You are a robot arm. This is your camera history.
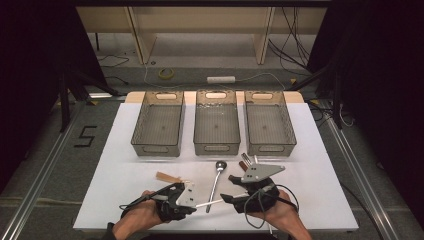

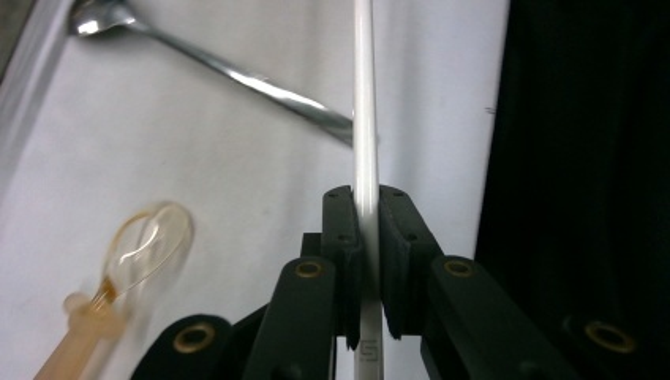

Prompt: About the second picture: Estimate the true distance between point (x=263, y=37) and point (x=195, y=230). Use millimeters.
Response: about 99 mm

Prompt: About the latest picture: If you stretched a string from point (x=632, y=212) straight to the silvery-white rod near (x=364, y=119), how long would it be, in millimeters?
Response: about 147 mm

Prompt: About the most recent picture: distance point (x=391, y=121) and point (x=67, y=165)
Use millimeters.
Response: about 158 mm

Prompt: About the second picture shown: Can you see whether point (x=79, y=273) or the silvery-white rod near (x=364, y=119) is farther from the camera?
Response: point (x=79, y=273)

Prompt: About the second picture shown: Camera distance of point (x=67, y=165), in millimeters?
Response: about 166 mm

